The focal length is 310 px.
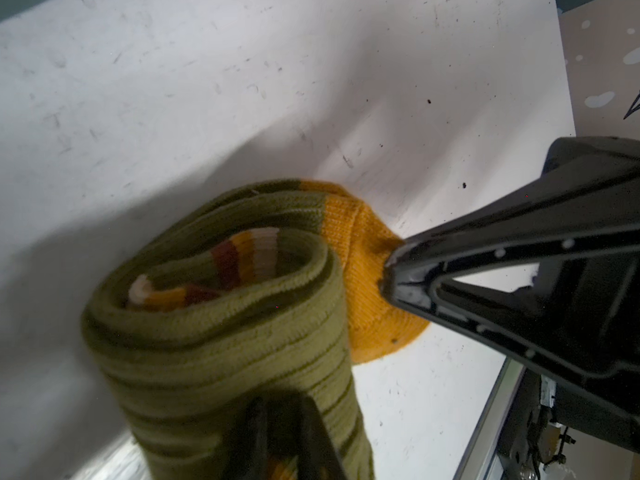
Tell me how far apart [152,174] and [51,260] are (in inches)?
1.40

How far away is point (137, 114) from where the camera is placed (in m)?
0.09

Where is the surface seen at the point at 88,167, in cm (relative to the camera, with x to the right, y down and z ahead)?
(-6.6, -1.9, 8.1)

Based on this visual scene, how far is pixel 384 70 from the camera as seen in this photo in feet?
0.57

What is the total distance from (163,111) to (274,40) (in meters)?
0.06

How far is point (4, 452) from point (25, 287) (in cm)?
4.1

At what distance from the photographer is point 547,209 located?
101 millimetres

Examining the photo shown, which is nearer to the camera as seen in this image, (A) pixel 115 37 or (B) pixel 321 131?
(A) pixel 115 37

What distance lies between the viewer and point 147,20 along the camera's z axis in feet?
0.29

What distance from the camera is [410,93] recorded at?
192 mm

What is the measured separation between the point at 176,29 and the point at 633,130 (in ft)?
1.86

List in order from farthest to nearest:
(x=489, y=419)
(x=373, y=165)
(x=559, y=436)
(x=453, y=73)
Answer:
(x=559, y=436)
(x=489, y=419)
(x=453, y=73)
(x=373, y=165)

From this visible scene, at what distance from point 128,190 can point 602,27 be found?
0.55 metres

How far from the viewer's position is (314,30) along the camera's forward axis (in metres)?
0.14

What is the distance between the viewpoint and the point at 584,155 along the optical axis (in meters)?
0.12

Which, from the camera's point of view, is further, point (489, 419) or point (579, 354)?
point (489, 419)

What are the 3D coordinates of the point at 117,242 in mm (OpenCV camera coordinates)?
(-61, 1, 87)

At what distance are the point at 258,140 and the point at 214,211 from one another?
33 millimetres

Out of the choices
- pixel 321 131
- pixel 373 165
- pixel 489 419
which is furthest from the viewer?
pixel 489 419

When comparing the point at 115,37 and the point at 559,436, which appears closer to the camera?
the point at 115,37

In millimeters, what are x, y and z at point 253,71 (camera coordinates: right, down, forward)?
(-26, -60, 116)

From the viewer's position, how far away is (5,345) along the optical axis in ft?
0.24

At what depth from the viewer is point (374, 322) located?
0.389ft
